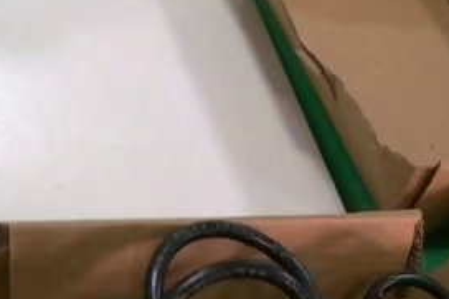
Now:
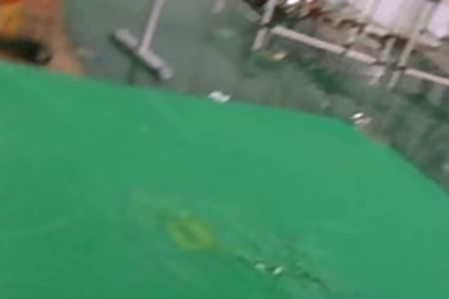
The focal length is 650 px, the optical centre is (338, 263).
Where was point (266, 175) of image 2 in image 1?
out of view
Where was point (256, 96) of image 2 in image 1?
out of view
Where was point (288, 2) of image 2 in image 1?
out of view
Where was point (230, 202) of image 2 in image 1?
out of view
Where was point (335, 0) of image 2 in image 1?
out of view
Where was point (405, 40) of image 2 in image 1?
out of view
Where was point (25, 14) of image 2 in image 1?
out of view
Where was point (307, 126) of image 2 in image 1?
out of view
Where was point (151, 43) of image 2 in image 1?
out of view
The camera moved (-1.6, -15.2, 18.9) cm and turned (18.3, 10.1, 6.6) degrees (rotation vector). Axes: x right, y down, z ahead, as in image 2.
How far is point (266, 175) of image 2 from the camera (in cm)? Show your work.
Match in image 1: out of view, so can't triangulate
Depth ~ 67.9 cm
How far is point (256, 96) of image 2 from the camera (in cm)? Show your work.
Match in image 1: out of view, so can't triangulate
Depth ~ 352.2 cm
